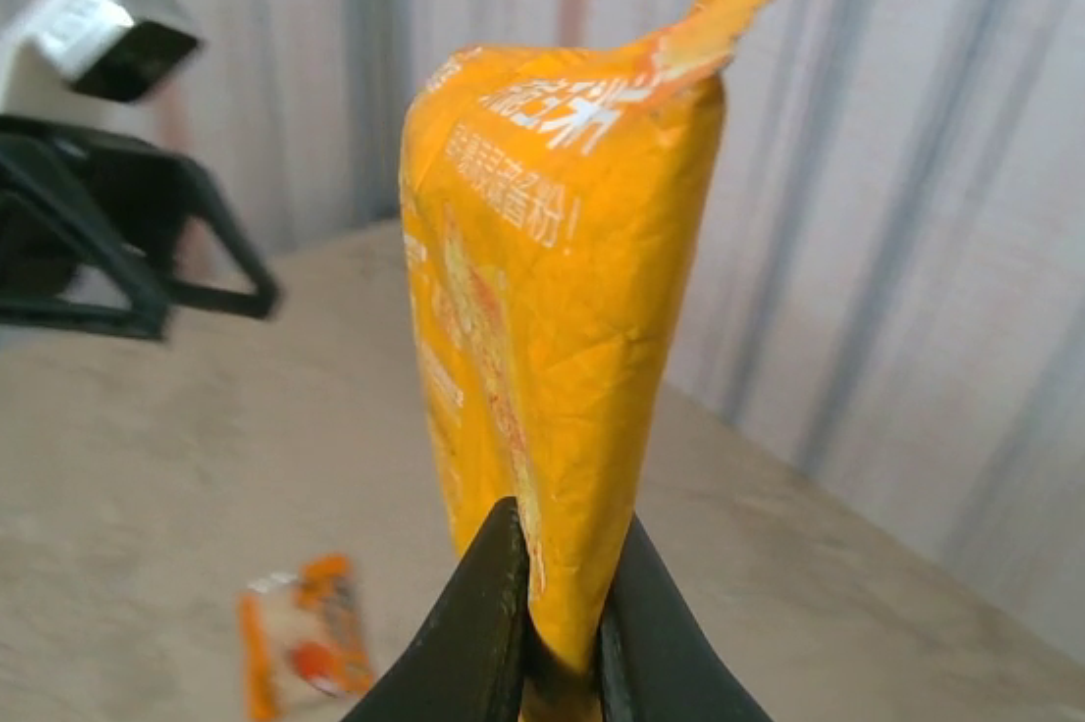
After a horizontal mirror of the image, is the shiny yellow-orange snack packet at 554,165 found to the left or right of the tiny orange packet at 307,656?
left
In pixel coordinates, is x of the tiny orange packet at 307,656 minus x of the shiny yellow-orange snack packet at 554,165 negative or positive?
negative
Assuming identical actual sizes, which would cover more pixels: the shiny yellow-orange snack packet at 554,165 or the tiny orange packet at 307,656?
the shiny yellow-orange snack packet
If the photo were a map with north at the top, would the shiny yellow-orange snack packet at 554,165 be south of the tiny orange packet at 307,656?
no
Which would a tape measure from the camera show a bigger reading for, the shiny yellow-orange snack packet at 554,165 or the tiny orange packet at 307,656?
the tiny orange packet
